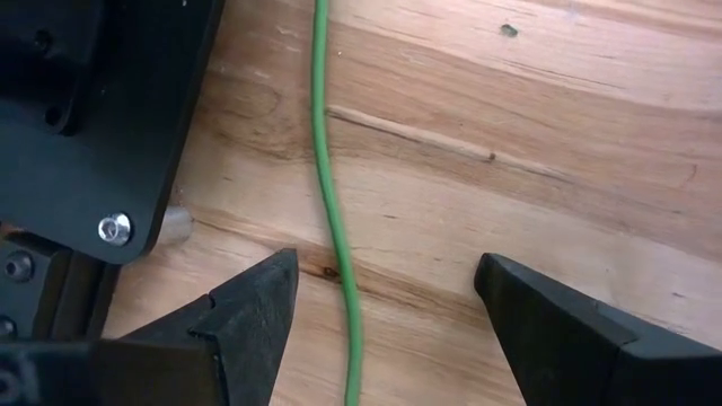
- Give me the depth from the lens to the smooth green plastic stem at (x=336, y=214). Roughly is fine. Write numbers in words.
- eleven centimetres
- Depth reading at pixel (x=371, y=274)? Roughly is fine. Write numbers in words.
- eleven centimetres
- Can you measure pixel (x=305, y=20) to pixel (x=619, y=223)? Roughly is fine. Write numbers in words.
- eleven centimetres
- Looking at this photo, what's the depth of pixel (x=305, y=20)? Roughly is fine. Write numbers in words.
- eleven centimetres
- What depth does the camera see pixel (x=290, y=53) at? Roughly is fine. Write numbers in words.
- twelve centimetres
